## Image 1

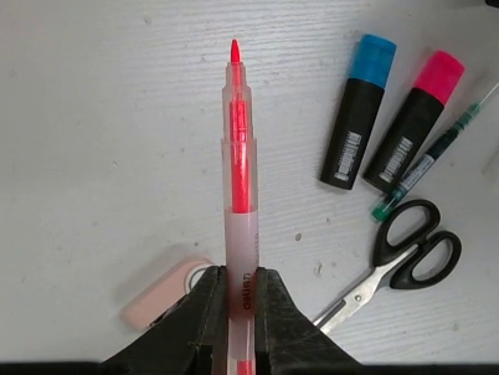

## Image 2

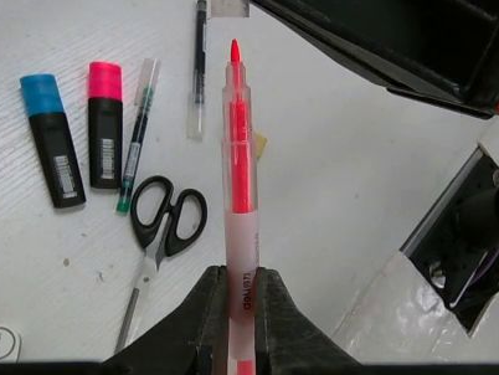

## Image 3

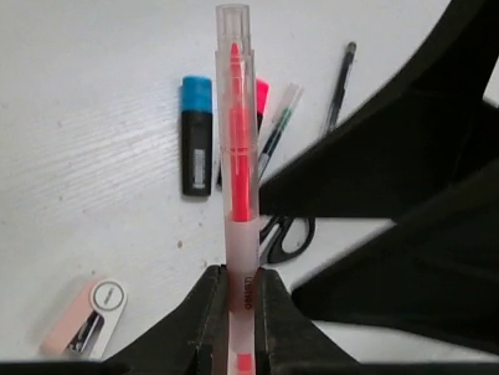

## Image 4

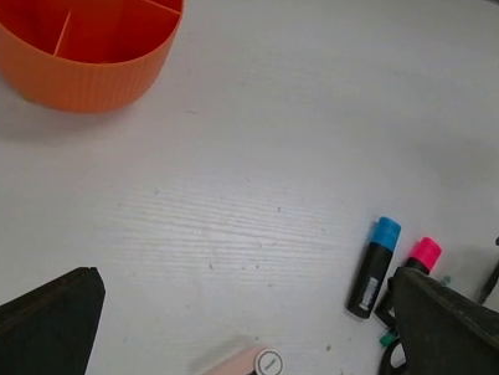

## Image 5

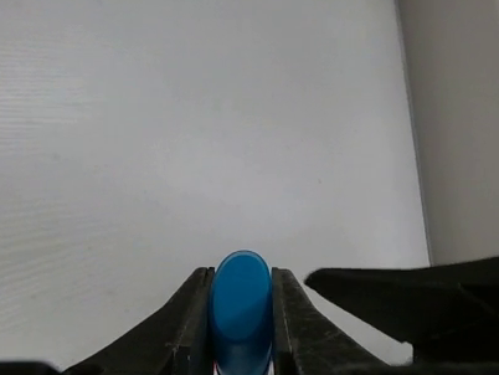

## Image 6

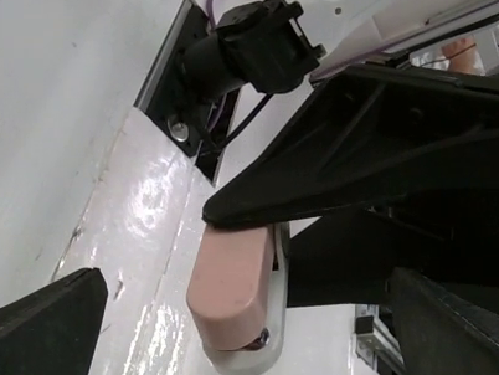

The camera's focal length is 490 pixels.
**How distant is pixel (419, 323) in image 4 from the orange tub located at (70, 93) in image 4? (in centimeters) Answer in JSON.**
{"estimate_cm": 32.3}

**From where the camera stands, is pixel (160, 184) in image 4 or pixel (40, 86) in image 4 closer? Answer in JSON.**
{"estimate": "pixel (40, 86) in image 4"}

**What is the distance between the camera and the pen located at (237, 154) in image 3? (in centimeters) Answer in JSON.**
{"estimate_cm": 12.5}

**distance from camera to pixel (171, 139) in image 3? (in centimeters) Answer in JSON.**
{"estimate_cm": 42.2}

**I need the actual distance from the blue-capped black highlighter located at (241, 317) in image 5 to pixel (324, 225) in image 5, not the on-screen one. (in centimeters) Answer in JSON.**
{"estimate_cm": 48.6}

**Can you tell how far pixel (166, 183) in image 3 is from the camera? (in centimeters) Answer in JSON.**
{"estimate_cm": 41.0}

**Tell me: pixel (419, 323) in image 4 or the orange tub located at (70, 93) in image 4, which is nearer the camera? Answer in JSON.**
{"estimate": "pixel (419, 323) in image 4"}

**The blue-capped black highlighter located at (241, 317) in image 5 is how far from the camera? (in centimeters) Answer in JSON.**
{"estimate_cm": 10.8}

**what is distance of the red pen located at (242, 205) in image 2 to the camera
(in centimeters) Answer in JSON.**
{"estimate_cm": 13.4}

